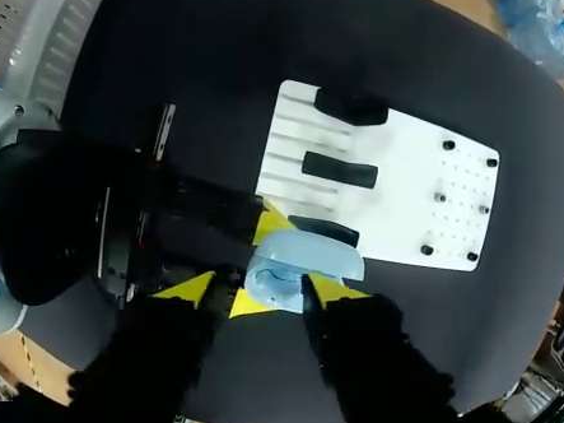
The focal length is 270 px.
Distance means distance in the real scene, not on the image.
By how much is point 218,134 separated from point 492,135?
0.345 meters

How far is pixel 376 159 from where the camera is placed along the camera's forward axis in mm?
258

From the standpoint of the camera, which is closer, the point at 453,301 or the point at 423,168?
the point at 423,168

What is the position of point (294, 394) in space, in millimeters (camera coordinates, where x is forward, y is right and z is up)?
(305, 20, -251)

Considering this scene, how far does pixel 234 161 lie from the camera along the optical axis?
25.8 centimetres

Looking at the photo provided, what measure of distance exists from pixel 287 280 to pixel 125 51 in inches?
11.92

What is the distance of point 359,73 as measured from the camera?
25.0 centimetres

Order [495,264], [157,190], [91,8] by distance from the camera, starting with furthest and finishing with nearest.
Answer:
[495,264] > [91,8] > [157,190]

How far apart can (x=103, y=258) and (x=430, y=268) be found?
0.322 metres

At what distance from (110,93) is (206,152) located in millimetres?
142

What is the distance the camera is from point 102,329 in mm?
281

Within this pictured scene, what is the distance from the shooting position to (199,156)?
0.255 metres

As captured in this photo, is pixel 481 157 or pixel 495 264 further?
pixel 495 264

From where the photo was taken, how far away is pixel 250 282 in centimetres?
11.8

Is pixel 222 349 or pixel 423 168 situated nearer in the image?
pixel 423 168

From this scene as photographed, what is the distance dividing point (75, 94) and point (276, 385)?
0.447m

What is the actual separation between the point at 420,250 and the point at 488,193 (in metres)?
0.124

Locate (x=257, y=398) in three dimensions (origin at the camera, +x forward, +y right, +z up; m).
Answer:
(0.303, -0.029, -0.258)

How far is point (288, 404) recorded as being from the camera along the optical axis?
308mm

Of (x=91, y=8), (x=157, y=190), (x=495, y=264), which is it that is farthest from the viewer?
(x=495, y=264)

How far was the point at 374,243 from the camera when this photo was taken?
271 mm

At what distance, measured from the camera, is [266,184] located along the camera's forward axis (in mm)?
257

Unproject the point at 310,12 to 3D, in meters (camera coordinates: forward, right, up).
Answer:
(0.237, 0.034, 0.218)
